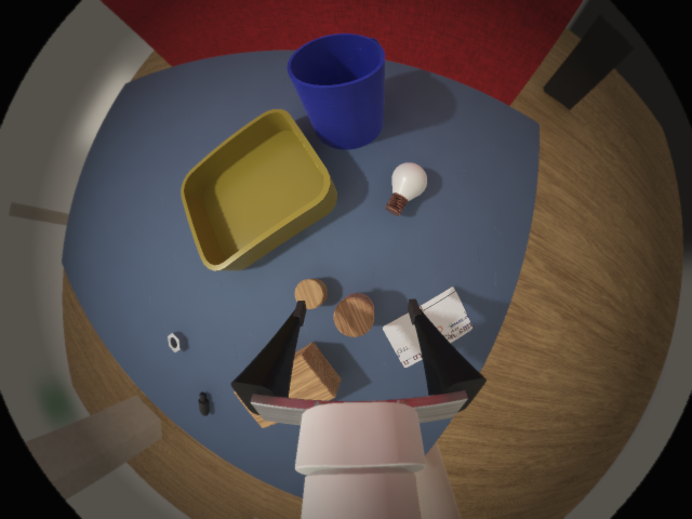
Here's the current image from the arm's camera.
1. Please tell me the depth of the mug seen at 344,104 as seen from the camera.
about 161 mm
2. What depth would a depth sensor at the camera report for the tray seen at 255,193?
about 248 mm
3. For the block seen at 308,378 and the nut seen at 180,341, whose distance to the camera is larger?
the nut
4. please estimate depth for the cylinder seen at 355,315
about 189 mm
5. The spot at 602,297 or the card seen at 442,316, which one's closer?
the card seen at 442,316
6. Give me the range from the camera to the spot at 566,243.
about 964 mm
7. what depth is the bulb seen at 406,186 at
about 201 mm
